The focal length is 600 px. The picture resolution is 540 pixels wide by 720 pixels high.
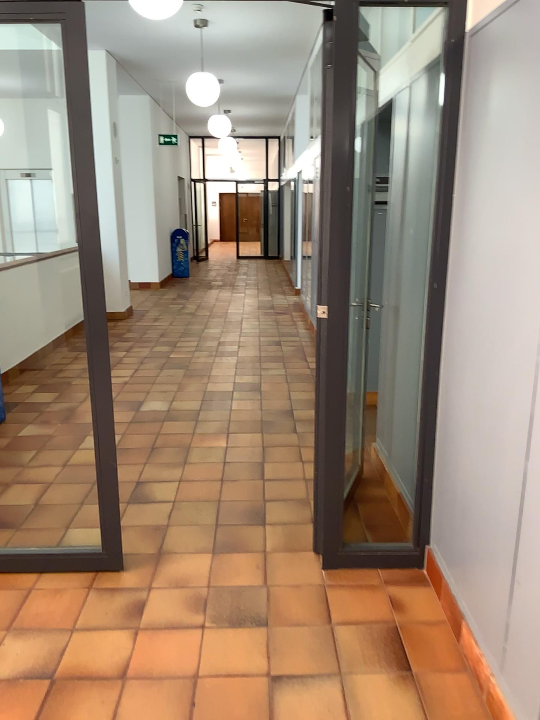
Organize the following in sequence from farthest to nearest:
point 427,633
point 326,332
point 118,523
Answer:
1. point 118,523
2. point 326,332
3. point 427,633

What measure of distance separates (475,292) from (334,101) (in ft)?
2.97

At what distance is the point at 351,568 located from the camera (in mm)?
2660

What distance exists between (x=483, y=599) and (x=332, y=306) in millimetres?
1233

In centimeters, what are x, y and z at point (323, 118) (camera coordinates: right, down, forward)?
(21, -91, 233)

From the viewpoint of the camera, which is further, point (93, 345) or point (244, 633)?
point (93, 345)

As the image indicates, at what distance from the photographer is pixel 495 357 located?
6.20 feet

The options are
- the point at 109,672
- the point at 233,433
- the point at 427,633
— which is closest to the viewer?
the point at 109,672

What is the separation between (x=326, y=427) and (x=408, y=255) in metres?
0.95

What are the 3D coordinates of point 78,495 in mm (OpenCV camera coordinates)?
(-1057, 795, 3330)

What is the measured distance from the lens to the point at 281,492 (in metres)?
3.40

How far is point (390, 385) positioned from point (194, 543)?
132 centimetres

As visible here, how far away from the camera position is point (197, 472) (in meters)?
3.64

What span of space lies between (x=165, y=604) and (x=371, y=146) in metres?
3.44

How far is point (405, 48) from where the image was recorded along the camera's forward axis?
113 inches

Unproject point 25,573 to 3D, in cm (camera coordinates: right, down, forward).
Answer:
(-107, 97, 262)

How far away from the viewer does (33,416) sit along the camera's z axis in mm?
4598

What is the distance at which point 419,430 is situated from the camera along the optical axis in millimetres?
2734

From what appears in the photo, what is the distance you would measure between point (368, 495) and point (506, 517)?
139 cm

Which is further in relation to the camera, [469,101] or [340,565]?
[340,565]

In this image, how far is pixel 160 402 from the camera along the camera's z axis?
16.1 feet

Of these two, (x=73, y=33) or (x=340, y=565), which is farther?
(x=340, y=565)

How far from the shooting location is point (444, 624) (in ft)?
7.52
